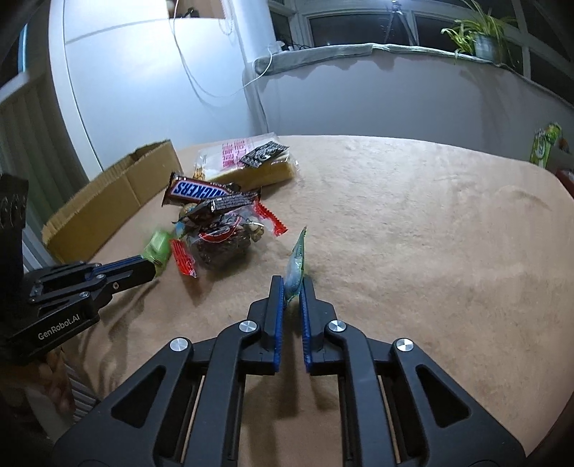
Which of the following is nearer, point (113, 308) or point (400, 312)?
point (400, 312)

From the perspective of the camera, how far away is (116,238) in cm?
22.8

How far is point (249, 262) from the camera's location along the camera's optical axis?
16.0 cm

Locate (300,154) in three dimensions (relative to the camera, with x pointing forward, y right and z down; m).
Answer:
(0.302, 0.017, -0.104)

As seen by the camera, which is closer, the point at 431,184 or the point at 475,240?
the point at 475,240

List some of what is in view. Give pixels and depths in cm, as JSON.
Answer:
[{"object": "teal candy packet", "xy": [296, 264], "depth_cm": 12.4}]

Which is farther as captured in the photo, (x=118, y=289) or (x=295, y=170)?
(x=295, y=170)

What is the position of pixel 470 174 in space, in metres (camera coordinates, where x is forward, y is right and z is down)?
(0.198, 0.226, -0.067)

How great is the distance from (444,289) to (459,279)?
1.5cm

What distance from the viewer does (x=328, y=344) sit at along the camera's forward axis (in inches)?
2.86

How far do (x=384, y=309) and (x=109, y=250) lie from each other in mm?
297

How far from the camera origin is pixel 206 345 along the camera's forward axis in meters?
0.071

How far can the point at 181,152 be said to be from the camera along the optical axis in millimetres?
458

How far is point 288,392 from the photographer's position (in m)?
0.087

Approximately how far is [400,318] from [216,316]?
11.1 centimetres

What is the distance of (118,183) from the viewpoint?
9.10 inches

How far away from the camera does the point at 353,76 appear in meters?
0.573

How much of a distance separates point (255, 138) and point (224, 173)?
75 millimetres
